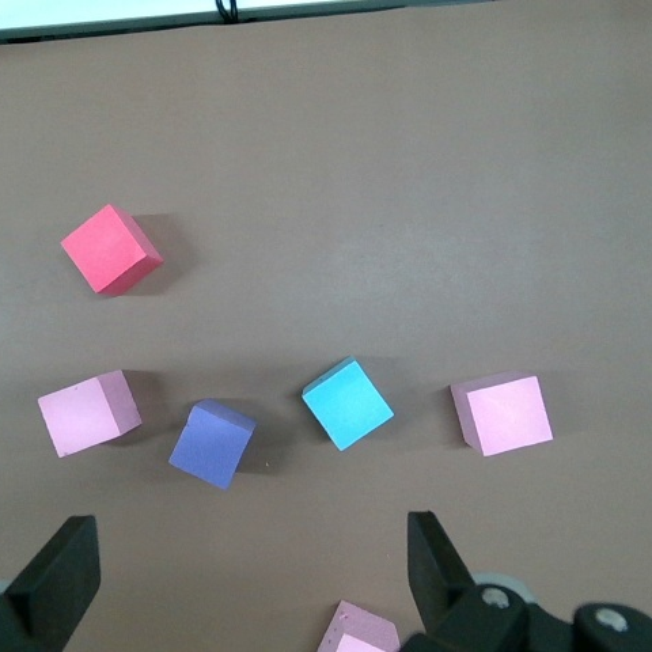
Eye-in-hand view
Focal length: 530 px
the pink block near (109, 247) lateral offset from the gripper axis (mm):
left 149
the plain pale pink foam cube near (500, 408) lateral offset from the gripper axis (mm):
right 200
the purple block near (218, 433) lateral offset from the gripper axis (mm):
left 50
approach-axis distance from the gripper tips to the purple block near (218, 433) (mm):
306
fingers to the plain pale pink foam cube near (500, 408) forward along the approach axis (mm):
291
